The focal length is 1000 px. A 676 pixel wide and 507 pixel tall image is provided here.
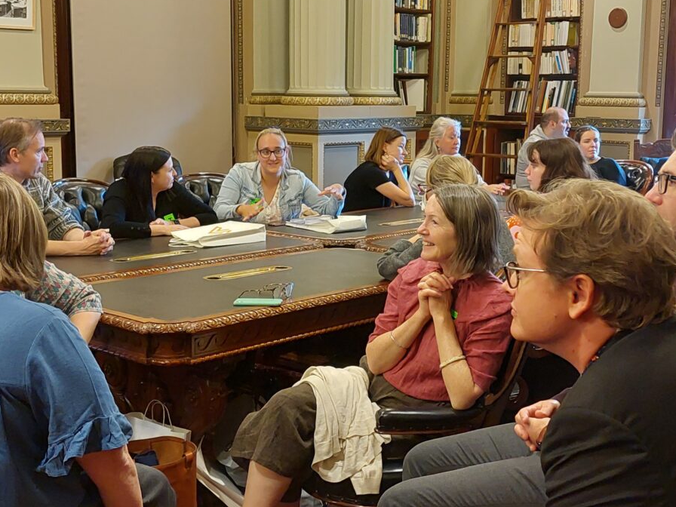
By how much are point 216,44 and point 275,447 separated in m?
5.64

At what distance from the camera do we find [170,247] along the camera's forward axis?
158 inches

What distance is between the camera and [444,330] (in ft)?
8.22

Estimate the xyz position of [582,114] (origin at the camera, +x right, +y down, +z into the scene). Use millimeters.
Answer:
(1994, -1137, 8119)

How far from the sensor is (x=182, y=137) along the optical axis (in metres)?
7.51

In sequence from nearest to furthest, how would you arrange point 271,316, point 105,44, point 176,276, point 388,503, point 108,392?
point 108,392
point 388,503
point 271,316
point 176,276
point 105,44

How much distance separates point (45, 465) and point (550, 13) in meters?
7.39

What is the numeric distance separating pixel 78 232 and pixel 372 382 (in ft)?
5.58

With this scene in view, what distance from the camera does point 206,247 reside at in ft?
13.2

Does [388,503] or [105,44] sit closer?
[388,503]

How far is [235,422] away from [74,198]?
7.25ft

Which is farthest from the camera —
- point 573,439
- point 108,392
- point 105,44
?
point 105,44

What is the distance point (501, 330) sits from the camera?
2.48 meters

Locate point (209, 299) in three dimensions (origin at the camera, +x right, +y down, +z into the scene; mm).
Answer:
(-381, 135, 2969)

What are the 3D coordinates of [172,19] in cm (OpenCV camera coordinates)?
(-121, -171, 729)

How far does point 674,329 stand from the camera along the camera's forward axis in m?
1.37

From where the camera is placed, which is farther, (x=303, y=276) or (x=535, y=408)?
(x=303, y=276)

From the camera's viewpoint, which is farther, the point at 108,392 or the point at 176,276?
the point at 176,276

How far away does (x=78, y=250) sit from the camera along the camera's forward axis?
148 inches

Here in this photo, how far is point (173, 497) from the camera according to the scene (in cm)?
203

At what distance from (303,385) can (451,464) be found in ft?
1.39

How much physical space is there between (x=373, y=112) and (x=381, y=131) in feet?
5.61

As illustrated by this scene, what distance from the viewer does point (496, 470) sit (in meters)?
2.11
